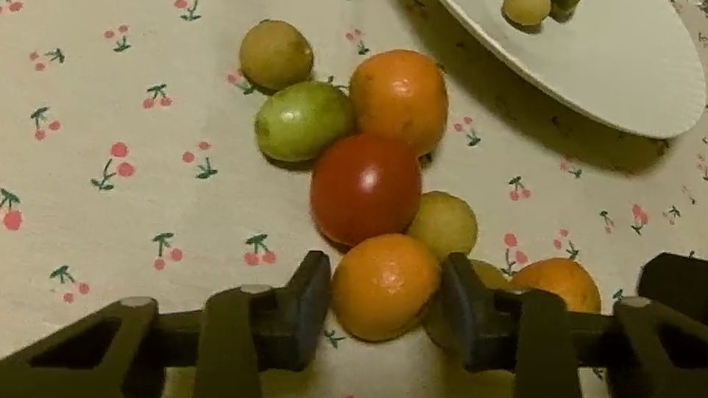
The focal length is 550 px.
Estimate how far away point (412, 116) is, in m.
0.19
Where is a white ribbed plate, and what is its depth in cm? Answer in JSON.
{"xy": [631, 76], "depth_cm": 29.5}
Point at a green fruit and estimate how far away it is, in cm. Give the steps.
Location: (303, 121)
Endpoints: (257, 145), (349, 99)
Size in the image = √((349 - 257)² + (145 - 99)²) = 103 px
Real size ≈ 3.5 cm
Distance from the camera = focal length × real size / size in the image = 550 × 3.5 / 103 = 18.7 cm
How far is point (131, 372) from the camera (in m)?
0.07
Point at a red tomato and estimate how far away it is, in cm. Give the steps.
Location: (366, 188)
Endpoints: (310, 203), (420, 171)
Size in the image = √((420 - 310)² + (203 - 171)²) = 115 px
Real size ≈ 3.7 cm
Distance from the camera = focal length × real size / size in the image = 550 × 3.7 / 115 = 17.7 cm
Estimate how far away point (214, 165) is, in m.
0.18
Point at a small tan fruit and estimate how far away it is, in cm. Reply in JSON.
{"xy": [525, 4], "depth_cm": 28.5}
